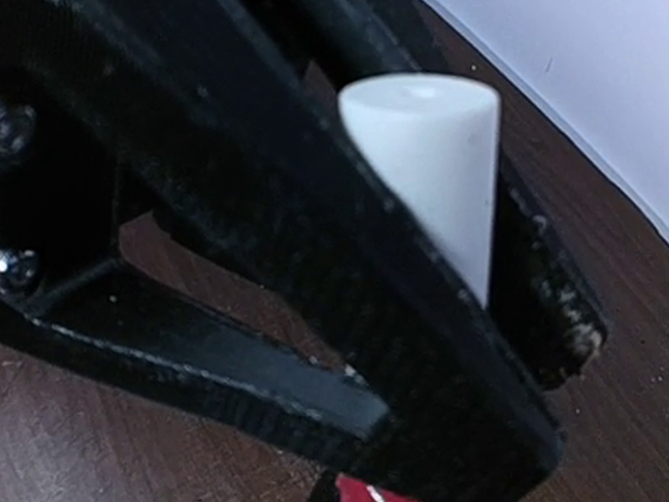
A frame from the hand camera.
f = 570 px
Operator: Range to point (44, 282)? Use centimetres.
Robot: 7.0 cm
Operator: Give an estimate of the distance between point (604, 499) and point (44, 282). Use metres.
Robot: 0.475 m
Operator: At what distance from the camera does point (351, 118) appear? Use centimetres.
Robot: 5.1 cm
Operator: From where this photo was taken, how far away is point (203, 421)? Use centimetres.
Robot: 42.7 cm
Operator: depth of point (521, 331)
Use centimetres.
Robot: 6.3 cm
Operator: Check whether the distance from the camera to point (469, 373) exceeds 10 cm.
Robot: No
